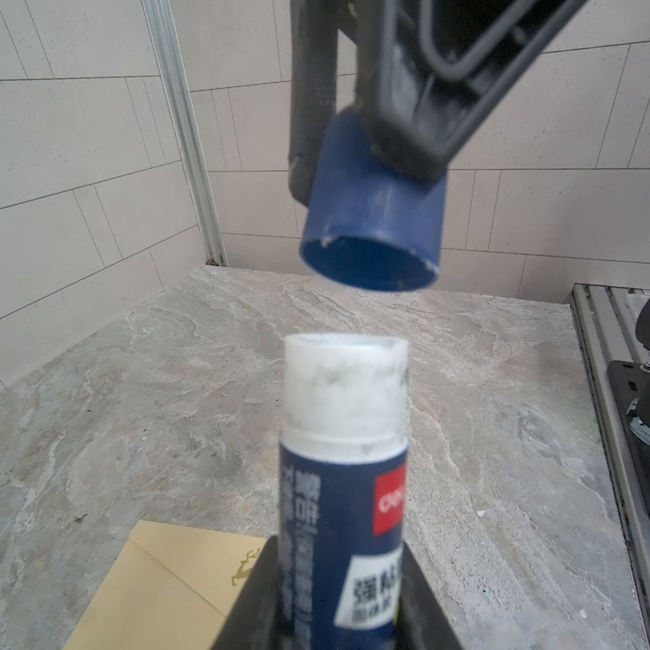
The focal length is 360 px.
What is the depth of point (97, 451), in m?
0.39
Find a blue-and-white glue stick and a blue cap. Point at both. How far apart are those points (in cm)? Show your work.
Blue-and-white glue stick: pixel (345, 389), depth ≈ 6.2 cm
Blue cap: pixel (396, 213), depth ≈ 6.1 cm
Gap across the image ≈ 2.9 cm
Depth gap = 6.2 − 6.1 = 0.1 cm
Total distance = √(gap across the image² + depth gap²) = √(2.9² + 0.1²) = 2.9 cm
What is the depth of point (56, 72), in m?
0.52
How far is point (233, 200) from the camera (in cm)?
77.6
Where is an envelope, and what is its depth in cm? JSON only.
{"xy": [168, 592], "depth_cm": 27.3}
